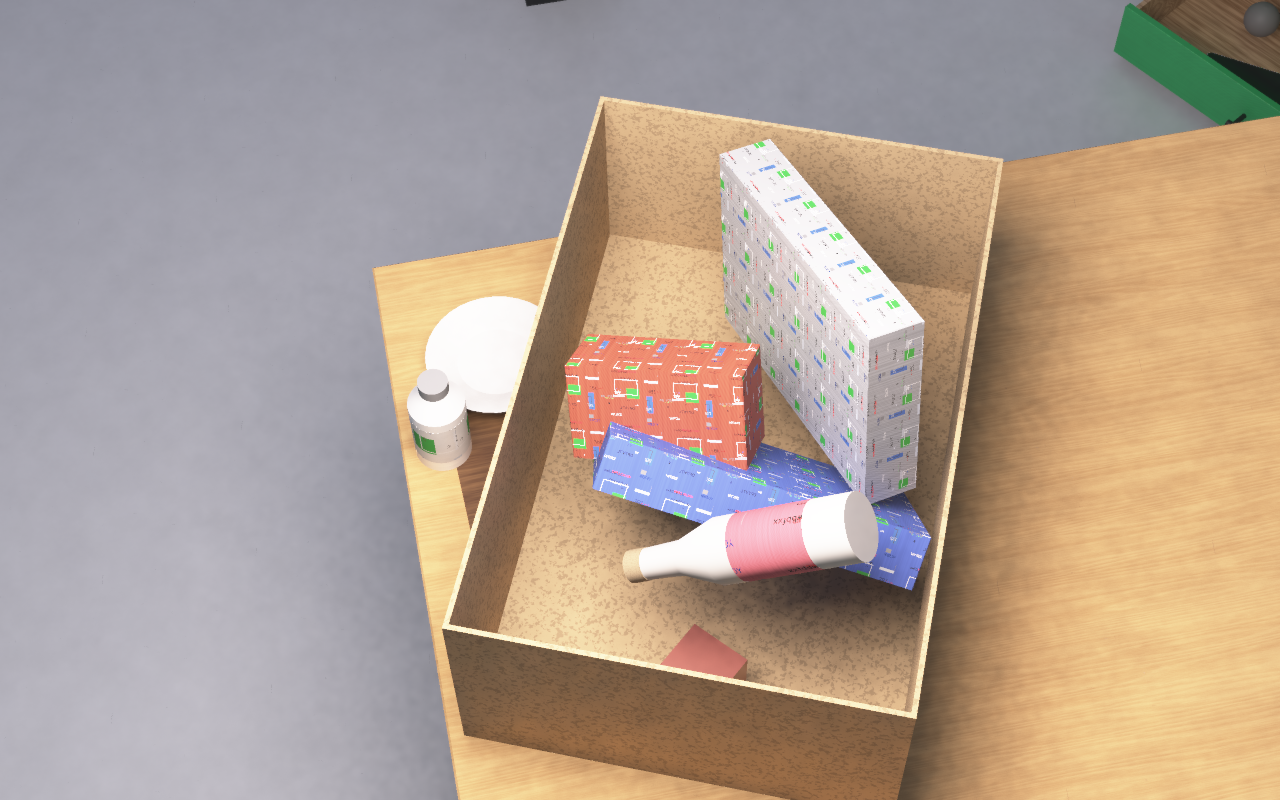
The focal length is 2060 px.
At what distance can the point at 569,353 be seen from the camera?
6.881ft

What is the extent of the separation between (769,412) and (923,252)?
0.769 ft

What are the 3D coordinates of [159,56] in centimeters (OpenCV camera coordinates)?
(-78.9, -56.4, 338.1)

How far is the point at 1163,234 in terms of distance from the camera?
221.7 cm

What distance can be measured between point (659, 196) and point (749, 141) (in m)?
0.144

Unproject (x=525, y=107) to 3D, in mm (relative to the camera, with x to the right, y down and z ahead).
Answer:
(-184, -470, 3311)

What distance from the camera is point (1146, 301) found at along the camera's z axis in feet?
7.116

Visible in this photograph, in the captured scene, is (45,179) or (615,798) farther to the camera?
(45,179)

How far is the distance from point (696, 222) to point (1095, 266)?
0.429m

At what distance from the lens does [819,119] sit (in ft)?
10.789

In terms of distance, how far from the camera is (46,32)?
3.414m

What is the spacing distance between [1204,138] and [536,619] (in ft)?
3.075

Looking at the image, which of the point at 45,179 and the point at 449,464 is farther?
the point at 45,179

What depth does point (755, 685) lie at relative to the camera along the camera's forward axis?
169.4 cm

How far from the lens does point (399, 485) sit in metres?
2.929

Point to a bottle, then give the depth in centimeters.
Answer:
[439, 421], 199.5 centimeters

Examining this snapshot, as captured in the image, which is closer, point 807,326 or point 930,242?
point 807,326

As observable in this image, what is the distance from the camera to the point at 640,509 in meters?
2.036
